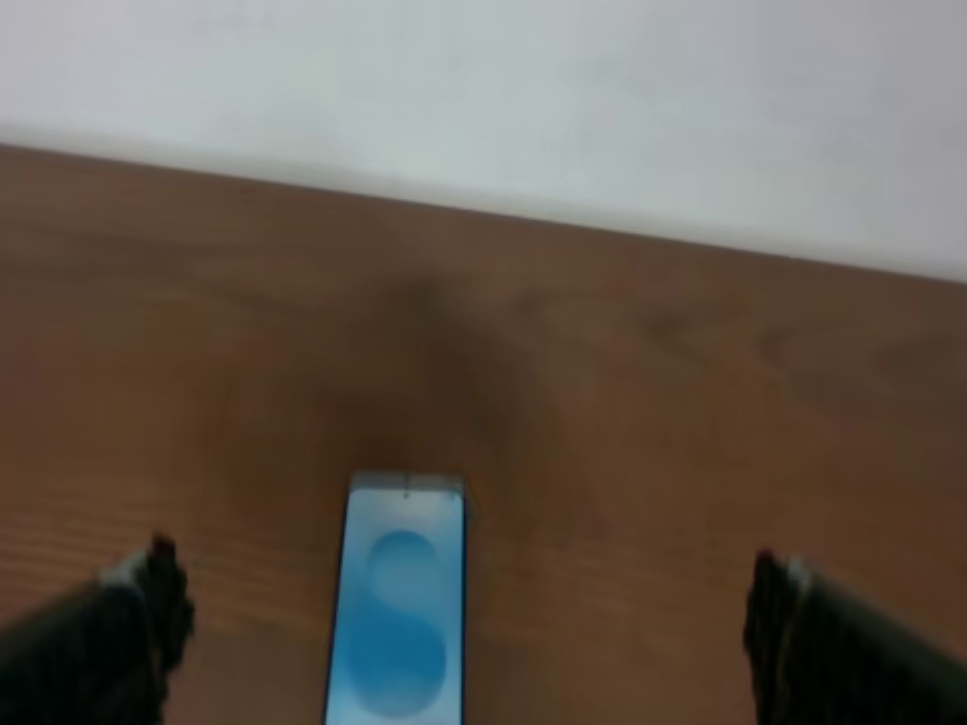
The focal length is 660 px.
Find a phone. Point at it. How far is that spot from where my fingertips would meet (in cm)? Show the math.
Where the fingertips would meet: pixel (465, 594), depth ≈ 9.5 cm
Phone: pixel (397, 621), depth ≈ 37.2 cm
Ahead = object depth - fingertip depth = 37.2 - 9.5 = 27.7 cm
Right of the fingertips ≈ -4.1 cm
Down from the fingertips ≈ 11.4 cm
Straight-line distance = √(ahead² + right² + down²) = √(27.7² + (-4.1)² + 11.4²) = 30.2 cm
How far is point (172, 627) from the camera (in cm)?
9.3
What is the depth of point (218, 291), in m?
0.48
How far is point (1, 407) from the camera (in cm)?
41.3
